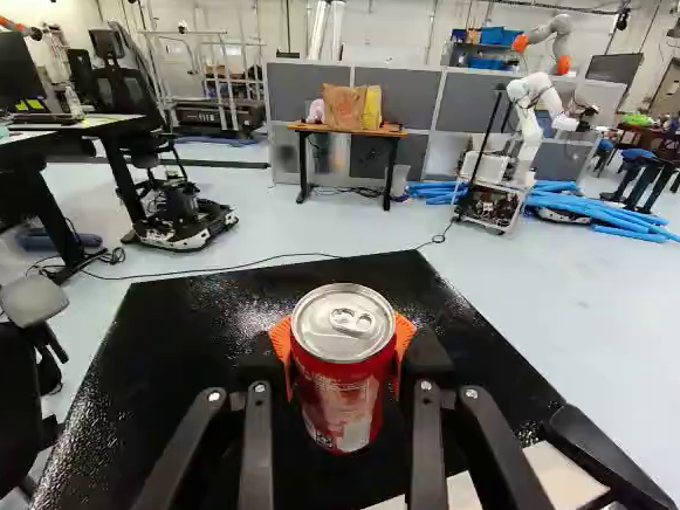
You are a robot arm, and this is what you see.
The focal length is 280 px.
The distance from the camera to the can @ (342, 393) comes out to fourteen centimetres.
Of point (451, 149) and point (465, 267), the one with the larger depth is point (451, 149).
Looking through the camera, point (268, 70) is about two hundred eighty-one centimetres away.
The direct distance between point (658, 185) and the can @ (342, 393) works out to four hundred twenty-two centimetres.
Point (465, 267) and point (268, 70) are two hundred fifty-eight centimetres apart.
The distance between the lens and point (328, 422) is sixteen centimetres.
